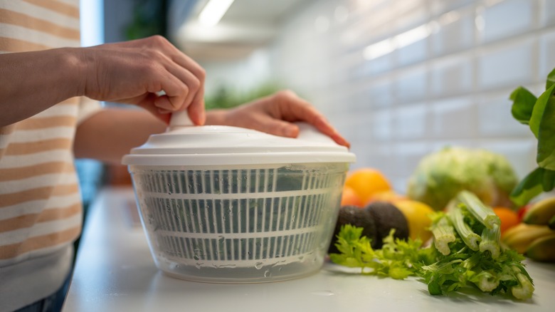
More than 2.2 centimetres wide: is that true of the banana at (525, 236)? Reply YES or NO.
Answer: YES
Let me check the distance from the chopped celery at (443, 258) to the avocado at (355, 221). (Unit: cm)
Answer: 16.4 centimetres
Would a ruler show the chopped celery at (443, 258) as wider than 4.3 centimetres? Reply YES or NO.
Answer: YES
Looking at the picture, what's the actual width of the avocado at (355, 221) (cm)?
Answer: 7.2 centimetres
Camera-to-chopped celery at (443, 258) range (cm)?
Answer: 90.4 centimetres
